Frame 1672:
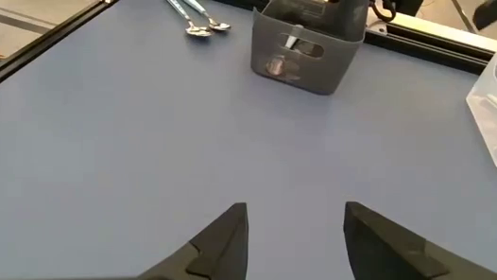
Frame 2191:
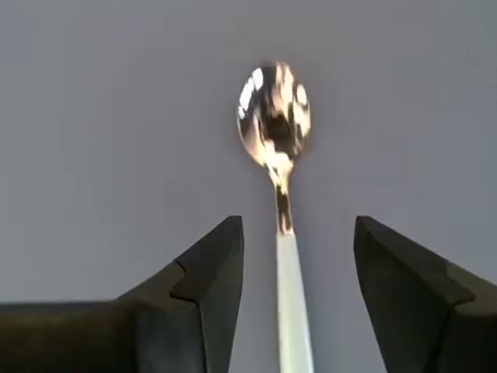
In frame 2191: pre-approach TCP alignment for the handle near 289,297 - Left by 0.001 metres, down by 0.056 metres.
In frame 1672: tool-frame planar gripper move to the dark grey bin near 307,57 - Right by 0.041 metres, up by 0.051 metres.
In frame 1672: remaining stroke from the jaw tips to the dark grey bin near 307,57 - 0.299 metres.
